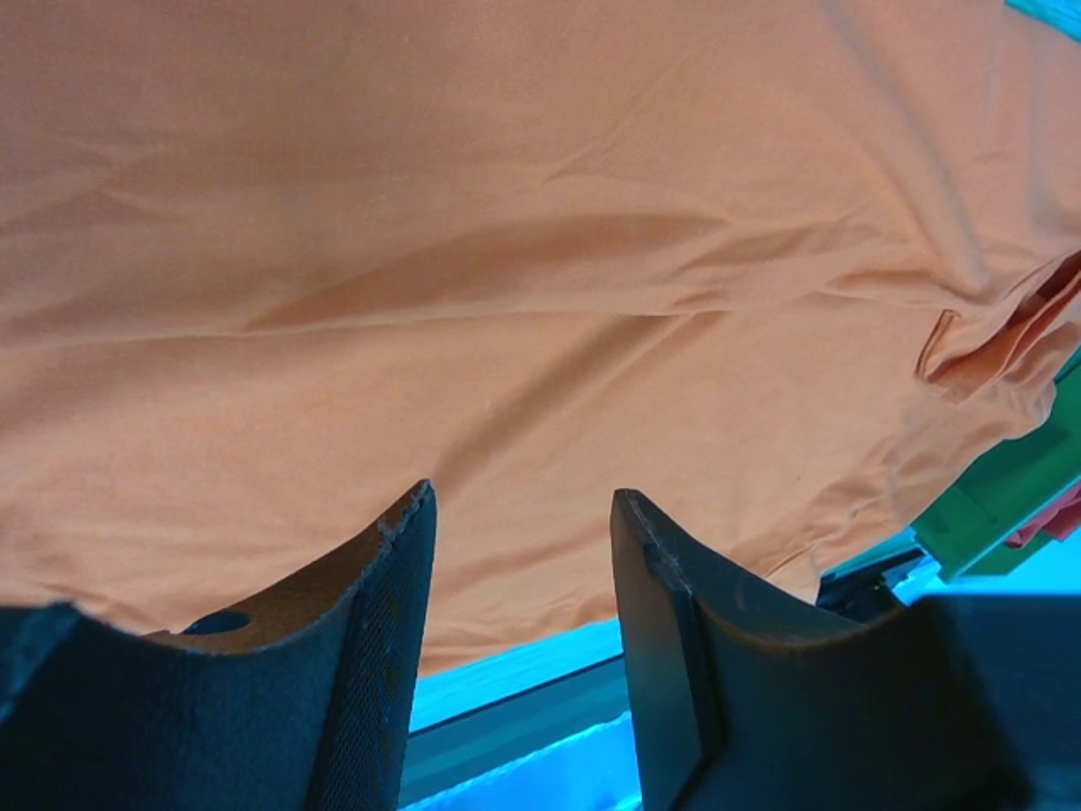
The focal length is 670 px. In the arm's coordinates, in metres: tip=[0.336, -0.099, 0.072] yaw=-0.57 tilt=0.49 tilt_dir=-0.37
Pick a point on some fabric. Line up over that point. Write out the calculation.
Fabric: at (718, 257)
Going straight down, the gripper lands at: (429, 341)
Offset right in the image ~ 0.102 m
Offset up in the image ~ -0.001 m
Image right, in the arm's axes = (cos(yaw), sin(yaw)) = (cos(-0.57), sin(-0.57)) = (0.842, -0.540)
Image up, in the arm's axes = (-sin(yaw), cos(yaw)) = (0.540, 0.842)
Move = offset right * image right + offset up * image up = 0.102 * (0.842, -0.540) + (-0.001) * (0.540, 0.842) = (0.085, -0.056) m
New position = tip + move = (0.336, -0.099) + (0.085, -0.056) = (0.421, -0.155) m
Distance to move = sqrt(0.085**2 + (-0.056)**2) = 0.102 m
Lined up before moving (within 0.02 m)? 0.102 >= 0.02, so no
